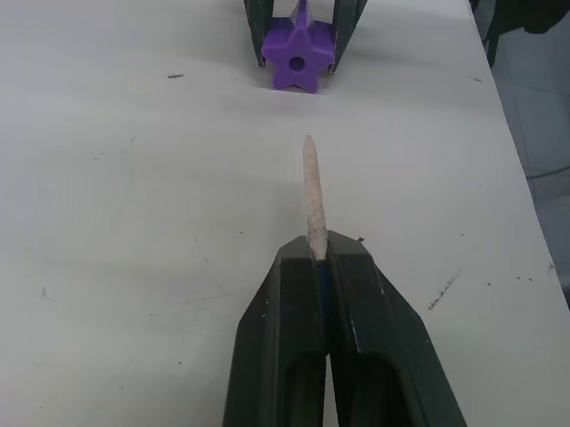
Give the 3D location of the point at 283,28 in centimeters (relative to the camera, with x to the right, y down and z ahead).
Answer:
(-0.1, -8.5, 16.1)

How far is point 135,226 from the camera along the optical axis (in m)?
0.124

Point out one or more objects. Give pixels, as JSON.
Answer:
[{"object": "lace", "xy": [311, 192]}]

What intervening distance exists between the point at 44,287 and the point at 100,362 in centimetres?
3.3

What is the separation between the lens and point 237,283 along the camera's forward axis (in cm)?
11.3

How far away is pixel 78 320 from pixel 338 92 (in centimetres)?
14.8

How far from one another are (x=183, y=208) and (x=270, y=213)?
1.25 inches

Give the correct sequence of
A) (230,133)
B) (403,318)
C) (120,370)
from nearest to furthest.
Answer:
(403,318)
(120,370)
(230,133)

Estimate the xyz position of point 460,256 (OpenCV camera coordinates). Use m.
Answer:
(0.063, 0.016, 0.125)

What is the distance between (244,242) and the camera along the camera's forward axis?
0.121 m

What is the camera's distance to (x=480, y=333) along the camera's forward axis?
11.0 cm

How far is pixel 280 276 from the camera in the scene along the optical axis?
70 millimetres

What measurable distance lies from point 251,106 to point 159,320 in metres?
0.105

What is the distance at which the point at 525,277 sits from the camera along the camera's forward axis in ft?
0.402

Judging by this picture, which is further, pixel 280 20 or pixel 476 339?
pixel 280 20

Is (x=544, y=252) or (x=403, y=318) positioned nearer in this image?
(x=403, y=318)

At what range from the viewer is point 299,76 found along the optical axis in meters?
0.162

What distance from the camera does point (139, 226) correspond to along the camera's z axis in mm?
124
